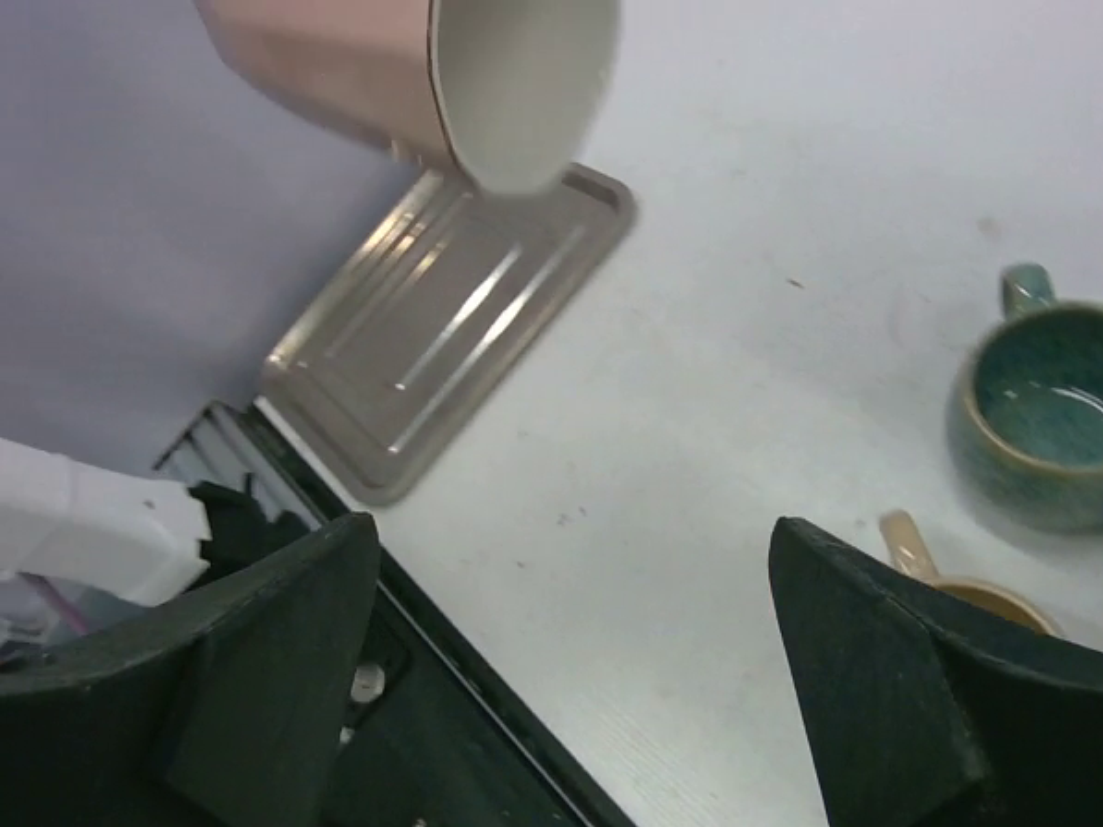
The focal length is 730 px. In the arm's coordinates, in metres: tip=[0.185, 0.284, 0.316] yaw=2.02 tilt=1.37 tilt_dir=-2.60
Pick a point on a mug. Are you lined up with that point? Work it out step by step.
Mug: at (1065, 405)
Where the gripper would land if it went straight down: (814, 715)
Gap right in the image ≈ 0.161 m
Gap up in the image ≈ 0.150 m
Image right, in the arm's axes = (cos(yaw), sin(yaw)) = (cos(2.02), sin(2.02)) = (-0.434, 0.901)
Image up, in the arm's axes = (-sin(yaw), cos(yaw)) = (-0.901, -0.434)
Move = gap right * image right + gap up * image up = 0.161 * (-0.434, 0.901) + 0.150 * (-0.901, -0.434) = (-0.205, 0.080) m
Target = tip + move = (0.185, 0.284) + (-0.205, 0.080) = (-0.020, 0.364) m
Distance to move = sqrt((-0.205)^2 + 0.080^2) = 0.220 m
Lined up (within 0.02 m)? 0.220 >= 0.02, so no
